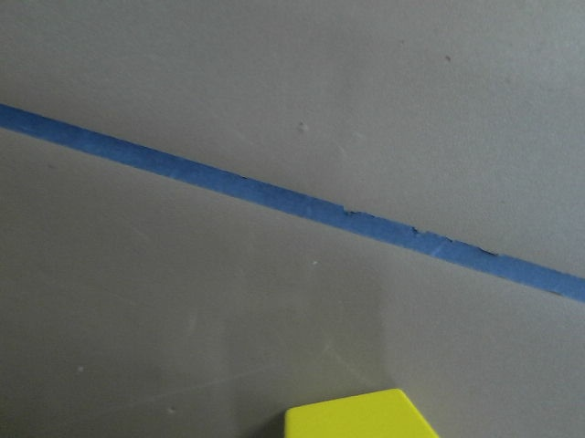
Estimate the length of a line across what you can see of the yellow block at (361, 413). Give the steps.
Real size ≈ 5.1 cm
Endpoints: (286, 413), (419, 413)
Size in the image = 419 − 286 = 133 px
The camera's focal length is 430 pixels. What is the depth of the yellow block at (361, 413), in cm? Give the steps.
Distance = focal length × real size ÷ size in the image = 430 × 5.1 ÷ 133 = 16.5 cm
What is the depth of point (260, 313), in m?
0.178
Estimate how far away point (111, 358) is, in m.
0.176
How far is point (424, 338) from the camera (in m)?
0.178
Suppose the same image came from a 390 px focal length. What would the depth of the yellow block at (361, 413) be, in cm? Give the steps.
Distance = focal length × real size ÷ size in the image = 390 × 5.1 ÷ 133 = 15.0 cm
